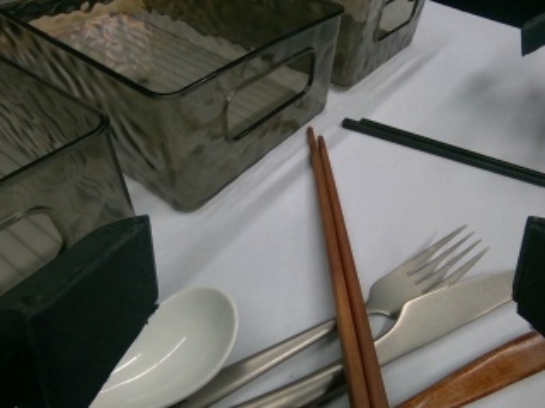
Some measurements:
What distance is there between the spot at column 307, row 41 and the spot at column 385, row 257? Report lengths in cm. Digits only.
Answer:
13.5
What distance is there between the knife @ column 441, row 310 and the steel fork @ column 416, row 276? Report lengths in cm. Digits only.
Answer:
2.3
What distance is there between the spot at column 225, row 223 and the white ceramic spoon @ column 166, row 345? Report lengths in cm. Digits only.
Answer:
7.5
